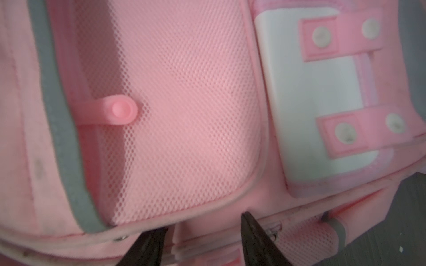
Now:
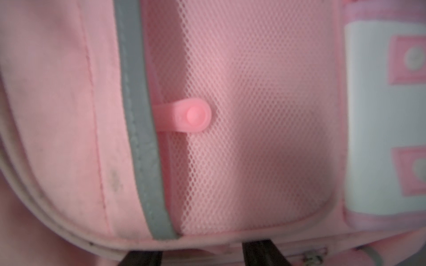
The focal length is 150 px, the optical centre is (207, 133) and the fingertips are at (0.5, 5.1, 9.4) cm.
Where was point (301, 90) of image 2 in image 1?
[218, 75]
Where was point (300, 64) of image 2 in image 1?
[216, 53]
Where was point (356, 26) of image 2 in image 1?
[265, 14]
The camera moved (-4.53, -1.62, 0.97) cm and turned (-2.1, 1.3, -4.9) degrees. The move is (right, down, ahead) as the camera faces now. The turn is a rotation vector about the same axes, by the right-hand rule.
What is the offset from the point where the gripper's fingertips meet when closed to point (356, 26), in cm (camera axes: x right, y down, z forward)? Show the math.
In image 1: (265, 14)
Lens distortion: small
Without the rotation = (265, 14) rotated by (2.1, -1.3, 4.9) degrees = (273, 11)
Shift in x = 273 - 356 = -83 px
Pixels from centre = 273 - 207 = 66 px
Depth = (focal length * move right - pixels from centre * move ahead) / shift = (150 * (-4.53) - 66 * 0.97) / (-83) = (-679.5 - 64.02) / (-83) = -743.52 / (-83) = 9.0 cm
Right of the camera ≈ 9.0 cm
Down from the camera ≈ -6.1 cm
From the fingertips = (right, down, depth) - fingertips = (9.0, -6.1, 9.0) - (0.5, 5.1, 9.4) = (8.5, -11.2, -0.4) cm
Would the fingertips close on that exact spot? no
